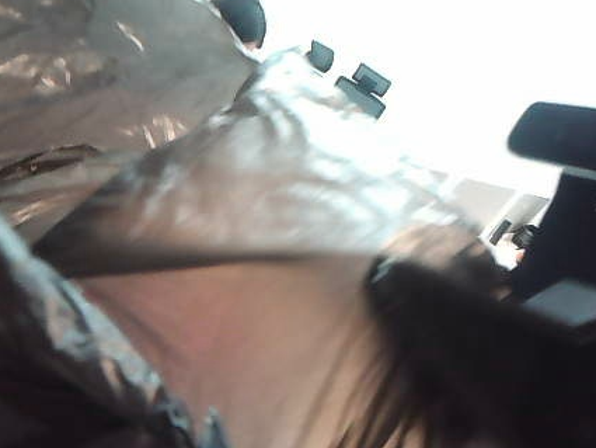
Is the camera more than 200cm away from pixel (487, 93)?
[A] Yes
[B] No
[A] Yes
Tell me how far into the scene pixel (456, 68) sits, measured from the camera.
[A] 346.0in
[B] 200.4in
[B] 200.4in
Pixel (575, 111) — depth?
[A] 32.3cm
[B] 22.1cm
[B] 22.1cm
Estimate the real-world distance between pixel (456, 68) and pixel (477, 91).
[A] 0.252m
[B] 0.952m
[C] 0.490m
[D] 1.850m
[A] 0.252m
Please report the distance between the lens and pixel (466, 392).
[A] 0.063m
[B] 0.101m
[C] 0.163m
[C] 0.163m
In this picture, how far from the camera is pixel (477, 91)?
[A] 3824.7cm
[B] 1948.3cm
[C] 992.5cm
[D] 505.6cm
[D] 505.6cm
